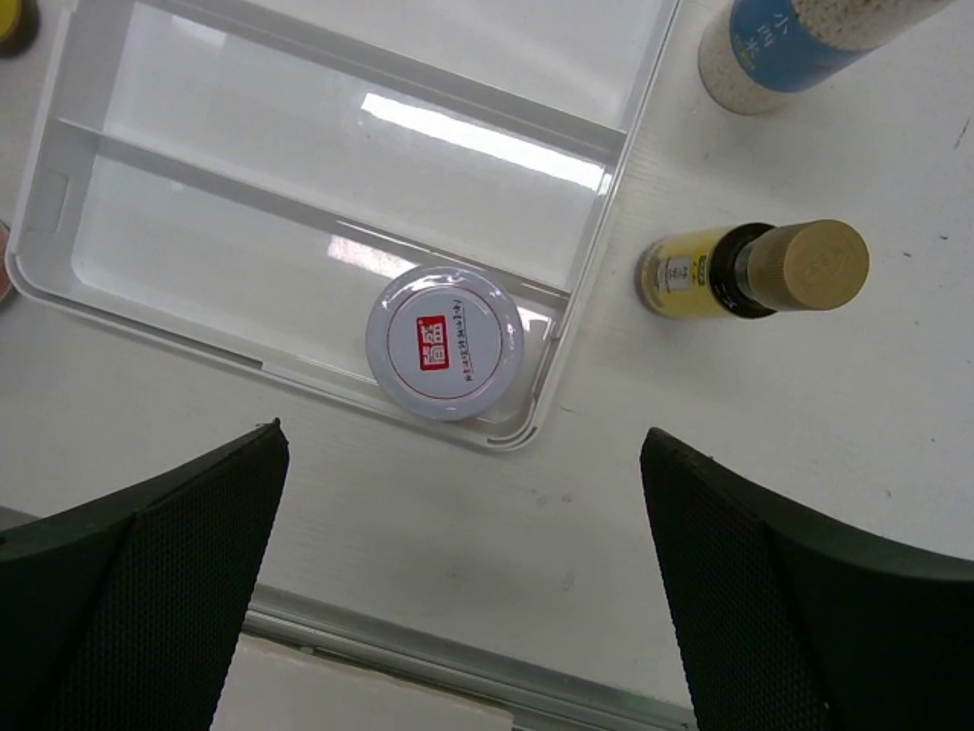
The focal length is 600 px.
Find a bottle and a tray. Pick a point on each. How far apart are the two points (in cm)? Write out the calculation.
Bottle: pixel (752, 270), depth ≈ 20.0 cm
Tray: pixel (245, 163), depth ≈ 31.4 cm
Difference across the image ≈ 23.0 cm
Depth difference = 31.4 − 20.0 = 11.4 cm
Straight-line distance = √(difference across the image² + depth difference²) = √(23.0² + 11.4²) = 25.7 cm
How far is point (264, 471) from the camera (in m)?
0.136
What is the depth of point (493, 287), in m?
0.228
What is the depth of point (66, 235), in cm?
31.1
